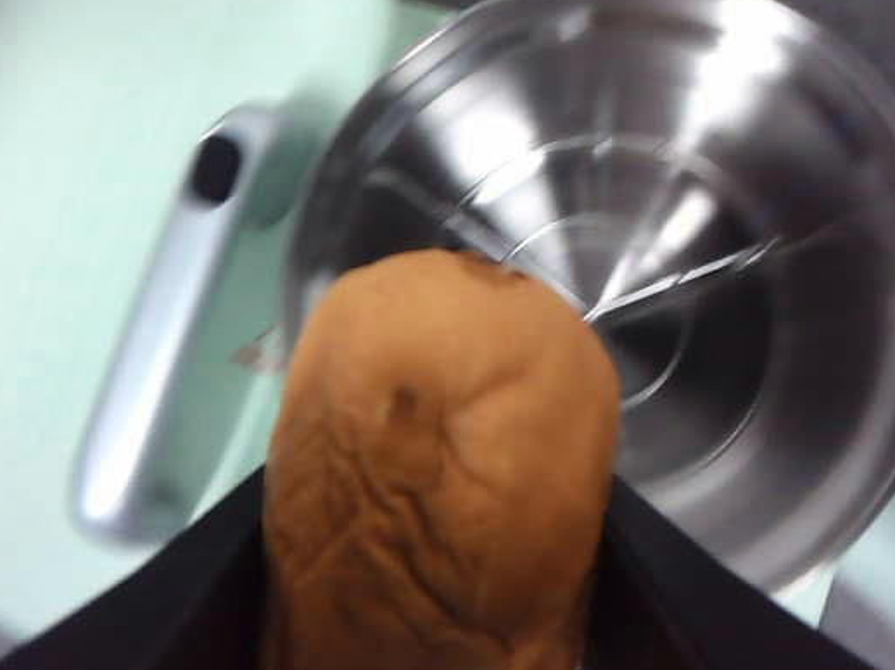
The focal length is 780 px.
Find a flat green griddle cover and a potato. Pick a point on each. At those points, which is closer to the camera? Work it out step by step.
Flat green griddle cover: at (59, 190), depth ≈ 27.7 cm
Potato: at (439, 484), depth ≈ 8.7 cm
Comparison: 8.7 < 27.7
Closer: potato
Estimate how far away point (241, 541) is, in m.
0.093
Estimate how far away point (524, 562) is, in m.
0.085
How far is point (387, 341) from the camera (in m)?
0.093
